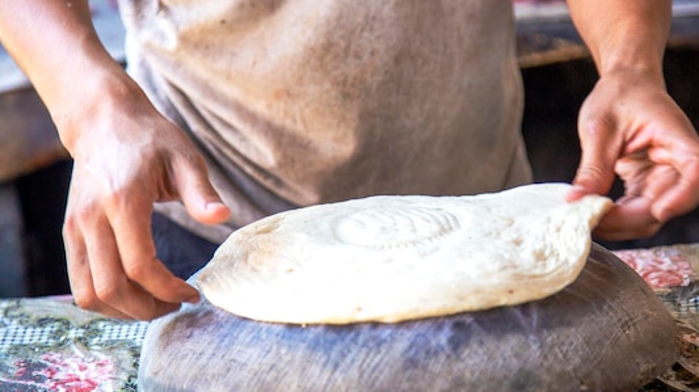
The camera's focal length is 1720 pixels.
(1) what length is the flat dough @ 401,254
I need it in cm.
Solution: 28.0 cm
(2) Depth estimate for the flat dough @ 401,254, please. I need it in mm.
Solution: 1215 mm
